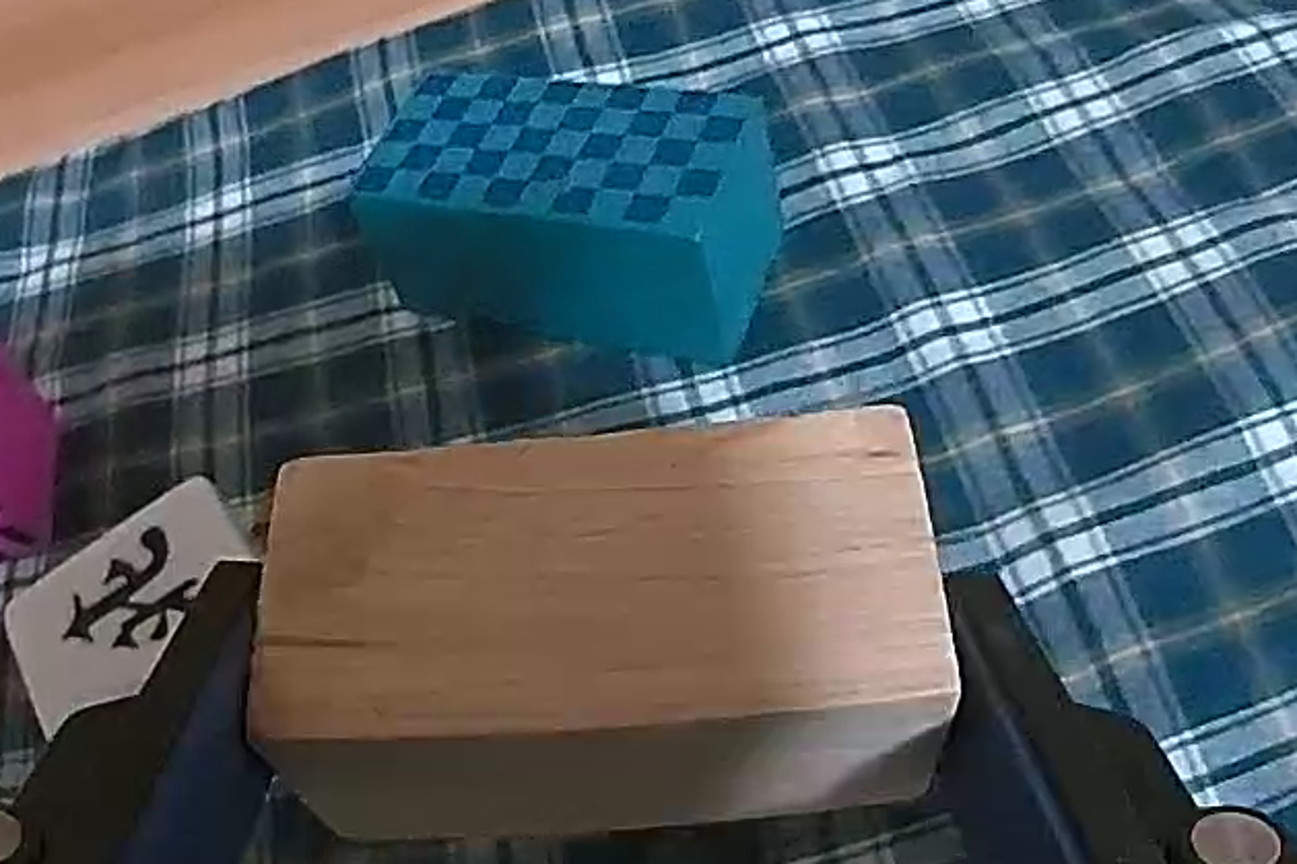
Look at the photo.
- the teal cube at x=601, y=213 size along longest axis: 6.5 centimetres
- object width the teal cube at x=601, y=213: 4.0 centimetres
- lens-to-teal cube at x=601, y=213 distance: 17.8 centimetres
